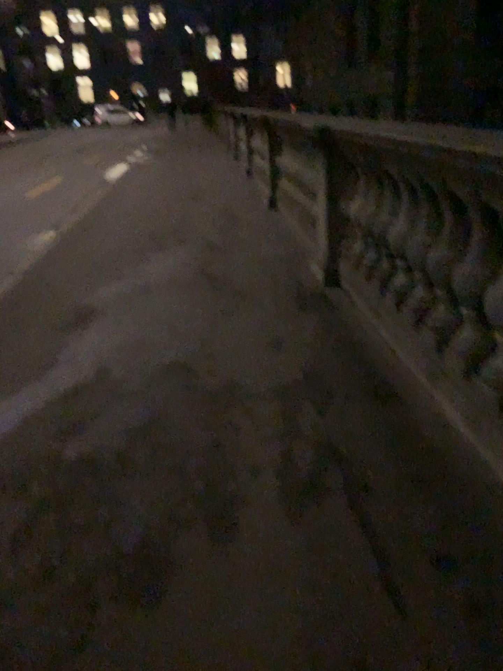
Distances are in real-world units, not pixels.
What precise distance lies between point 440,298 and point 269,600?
1.37 meters

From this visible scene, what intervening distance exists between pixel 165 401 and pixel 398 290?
1.29 m

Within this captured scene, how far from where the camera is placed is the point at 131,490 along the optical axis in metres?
1.99

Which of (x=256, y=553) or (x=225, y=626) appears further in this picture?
(x=256, y=553)

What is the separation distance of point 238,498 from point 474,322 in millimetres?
1083

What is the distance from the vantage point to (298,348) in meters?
2.95

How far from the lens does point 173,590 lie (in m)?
1.56

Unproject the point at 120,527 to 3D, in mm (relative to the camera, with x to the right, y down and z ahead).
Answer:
(-421, 643, 1818)

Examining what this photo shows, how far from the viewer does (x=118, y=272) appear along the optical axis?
461 cm

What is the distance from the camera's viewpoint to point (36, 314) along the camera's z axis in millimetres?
3824

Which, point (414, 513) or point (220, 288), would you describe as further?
point (220, 288)

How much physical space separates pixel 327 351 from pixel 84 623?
1.76m

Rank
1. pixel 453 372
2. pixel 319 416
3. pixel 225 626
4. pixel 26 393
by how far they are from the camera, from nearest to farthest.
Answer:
pixel 225 626
pixel 453 372
pixel 319 416
pixel 26 393

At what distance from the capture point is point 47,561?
1711 millimetres

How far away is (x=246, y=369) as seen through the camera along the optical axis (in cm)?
278

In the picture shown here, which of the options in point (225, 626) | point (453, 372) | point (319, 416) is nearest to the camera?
point (225, 626)

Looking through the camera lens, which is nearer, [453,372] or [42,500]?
[42,500]

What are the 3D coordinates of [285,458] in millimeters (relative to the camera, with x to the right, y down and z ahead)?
(131, 485, 2086)

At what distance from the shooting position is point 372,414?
7.57ft

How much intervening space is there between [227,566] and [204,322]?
1.96 m

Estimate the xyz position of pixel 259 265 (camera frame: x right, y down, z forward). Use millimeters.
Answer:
(71, -504, 4461)

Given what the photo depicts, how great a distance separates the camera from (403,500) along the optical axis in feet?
5.96

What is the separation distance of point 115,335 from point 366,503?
200 centimetres
